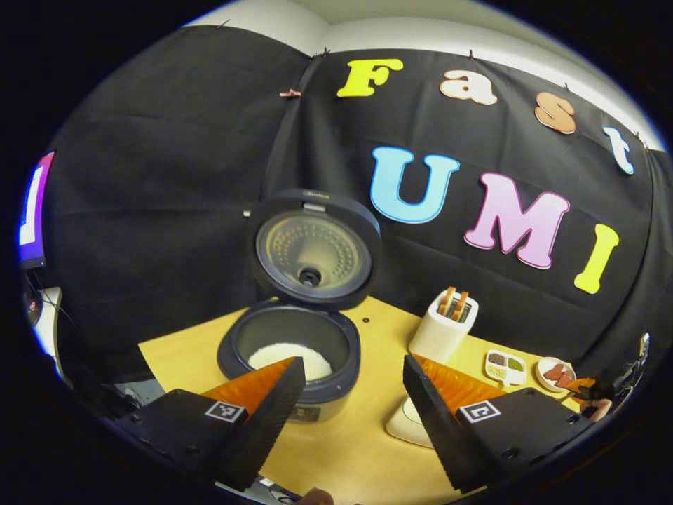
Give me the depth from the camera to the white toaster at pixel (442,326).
18.1 in.

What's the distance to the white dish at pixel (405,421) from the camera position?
It's roughly 10.8 in from the lens.

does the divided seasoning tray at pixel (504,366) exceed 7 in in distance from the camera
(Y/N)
Y.

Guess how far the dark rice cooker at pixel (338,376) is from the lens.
That's 10.9 in.

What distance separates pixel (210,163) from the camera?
Around 28.6 in.

